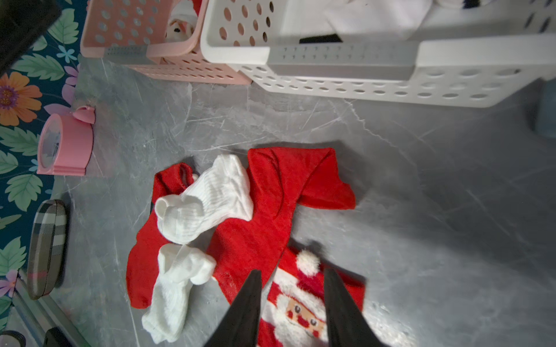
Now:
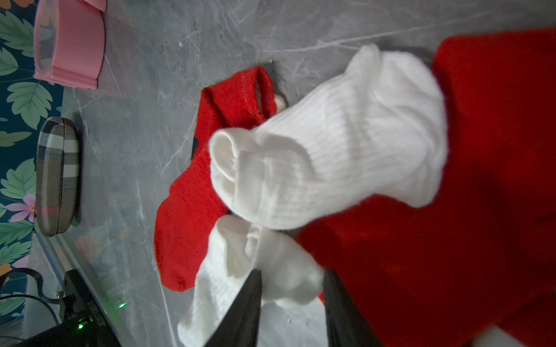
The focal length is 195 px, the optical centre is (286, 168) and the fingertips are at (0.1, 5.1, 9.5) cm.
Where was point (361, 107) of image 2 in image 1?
[219, 180]
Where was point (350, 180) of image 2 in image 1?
[211, 213]
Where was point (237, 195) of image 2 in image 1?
[164, 228]
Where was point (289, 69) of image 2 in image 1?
[200, 159]
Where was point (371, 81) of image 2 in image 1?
[224, 168]
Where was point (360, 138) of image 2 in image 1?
[218, 194]
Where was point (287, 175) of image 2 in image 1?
[189, 215]
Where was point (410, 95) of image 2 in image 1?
[234, 174]
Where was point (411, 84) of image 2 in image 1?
[236, 169]
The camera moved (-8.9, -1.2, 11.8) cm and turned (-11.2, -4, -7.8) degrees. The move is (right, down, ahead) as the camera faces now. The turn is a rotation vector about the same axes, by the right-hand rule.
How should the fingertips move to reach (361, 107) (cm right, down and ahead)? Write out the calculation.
Match in image 1: (219, 180)
Lens distortion: small
Without the rotation = (219, 180) rotated by (11.2, 4, 7.8) degrees = (235, 134)
Shift in x = 235 - 361 = -126 px
Pixels from centre = 235 - 286 = -51 px
Depth = (focal length * move right - pixels from centre * move ahead) / shift = (195 * (-8.9) - (-51) * 11.8) / (-126) = (-1735.5 - (-601.8)) / (-126) = -1133.7 / (-126) = 9.0 cm
Right of the camera = (x - centre x) * depth / focal length = (361 - 286) * 9.0 / 195 = 3.5 cm
Down from the camera = (y - centre y) * depth / focal length = (107 - 168) * 9.0 / 195 = -2.8 cm
Offset = (right, down, depth) - fingertips = (3.5, -2.8, 9.0) - (0.1, 5.1, 9.5) = (3.4, -7.9, -0.5) cm
Between the fingers? no
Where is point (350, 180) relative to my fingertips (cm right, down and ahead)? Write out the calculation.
Match in image 1: (211, 213)
Lens distortion: small
Without the rotation = (211, 213) rotated by (11.2, 4, 7.8) degrees = (225, 164)
Shift in x = 225 - 350 = -125 px
Pixels from centre = 225 - 286 = -61 px
Depth = (focal length * move right - pixels from centre * move ahead) / shift = (195 * (-8.9) - (-61) * 11.8) / (-125) = (-1735.5 - (-719.8)) / (-125) = -1015.7 / (-125) = 8.1 cm
Right of the camera = (x - centre x) * depth / focal length = (350 - 286) * 8.1 / 195 = 2.7 cm
Down from the camera = (y - centre y) * depth / focal length = (180 - 168) * 8.1 / 195 = 0.5 cm
Offset = (right, down, depth) - fingertips = (2.7, 0.5, 8.1) - (0.1, 5.1, 9.5) = (2.6, -4.6, -1.4) cm
Between the fingers? no
